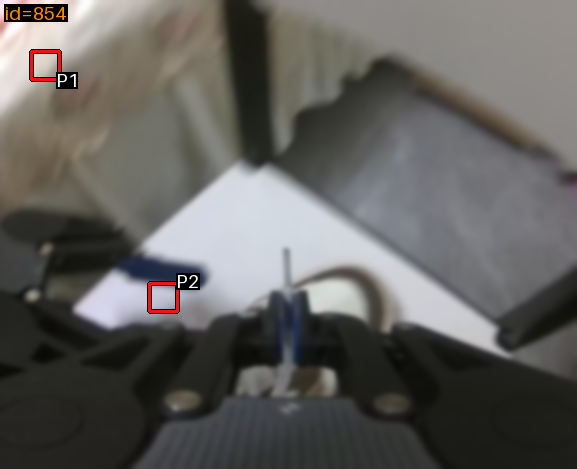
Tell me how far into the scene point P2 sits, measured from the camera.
31.7 cm.

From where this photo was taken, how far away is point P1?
28.8 cm.

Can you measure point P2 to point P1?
28.6 cm.

